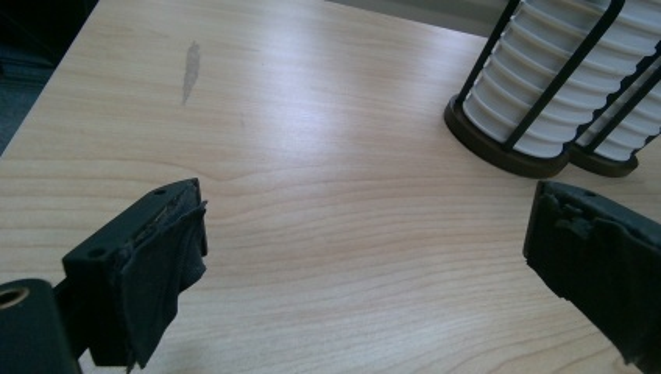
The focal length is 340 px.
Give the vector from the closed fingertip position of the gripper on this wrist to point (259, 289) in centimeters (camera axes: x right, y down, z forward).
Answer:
(-3.8, 3.4, 2.3)

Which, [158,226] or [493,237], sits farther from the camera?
[493,237]

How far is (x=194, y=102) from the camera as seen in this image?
0.707 ft

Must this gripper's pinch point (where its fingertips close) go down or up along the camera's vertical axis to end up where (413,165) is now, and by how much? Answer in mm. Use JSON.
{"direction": "up", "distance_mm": 22}

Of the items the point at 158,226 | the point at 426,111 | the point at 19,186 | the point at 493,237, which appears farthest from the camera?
the point at 426,111

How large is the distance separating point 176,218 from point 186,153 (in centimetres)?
11.4

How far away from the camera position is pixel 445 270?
0.557 ft

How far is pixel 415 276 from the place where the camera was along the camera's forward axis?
0.532 feet

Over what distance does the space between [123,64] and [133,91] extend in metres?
0.034

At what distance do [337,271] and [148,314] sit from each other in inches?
3.72

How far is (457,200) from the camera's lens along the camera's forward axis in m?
0.215

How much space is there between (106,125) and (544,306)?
0.247m

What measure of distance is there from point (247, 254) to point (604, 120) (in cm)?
30.8

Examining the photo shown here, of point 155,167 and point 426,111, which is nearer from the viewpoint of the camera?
point 155,167

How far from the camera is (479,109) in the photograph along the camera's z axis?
264 mm

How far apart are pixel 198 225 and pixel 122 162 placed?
0.108 m

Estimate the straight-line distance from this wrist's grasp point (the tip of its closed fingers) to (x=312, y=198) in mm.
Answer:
71

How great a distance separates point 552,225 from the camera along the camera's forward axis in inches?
3.26

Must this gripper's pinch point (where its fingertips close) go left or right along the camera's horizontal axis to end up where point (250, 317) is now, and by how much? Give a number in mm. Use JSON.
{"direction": "left", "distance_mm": 40}

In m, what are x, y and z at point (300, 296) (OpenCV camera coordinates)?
(-0.012, 0.045, 0.139)

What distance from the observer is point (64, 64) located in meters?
0.209

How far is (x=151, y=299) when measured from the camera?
0.068 metres

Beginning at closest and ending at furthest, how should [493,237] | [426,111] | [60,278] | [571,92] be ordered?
[60,278], [493,237], [571,92], [426,111]

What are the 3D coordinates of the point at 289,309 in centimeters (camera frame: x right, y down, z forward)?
(-1.6, 4.8, 13.4)

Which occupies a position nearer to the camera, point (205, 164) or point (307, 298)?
point (307, 298)

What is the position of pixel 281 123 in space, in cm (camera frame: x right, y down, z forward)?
(-3.2, -4.2, 22.4)

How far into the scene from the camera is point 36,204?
13.7cm
